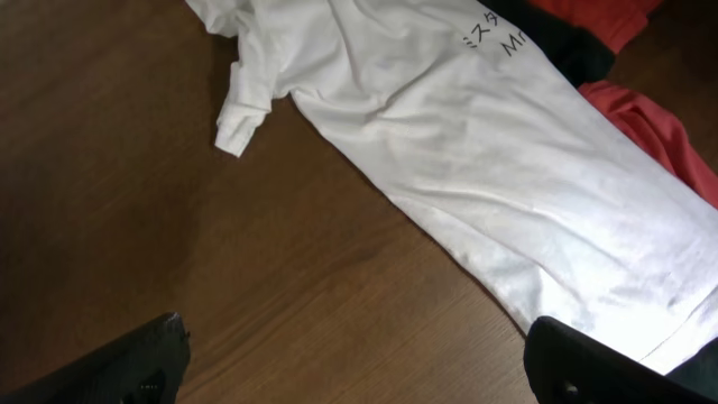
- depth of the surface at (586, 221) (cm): 29.0
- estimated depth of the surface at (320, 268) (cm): 31.1
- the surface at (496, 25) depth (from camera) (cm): 31.3
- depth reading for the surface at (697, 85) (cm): 33.5
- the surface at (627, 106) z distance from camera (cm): 31.0
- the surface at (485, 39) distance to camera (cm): 31.1
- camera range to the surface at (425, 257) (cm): 31.2
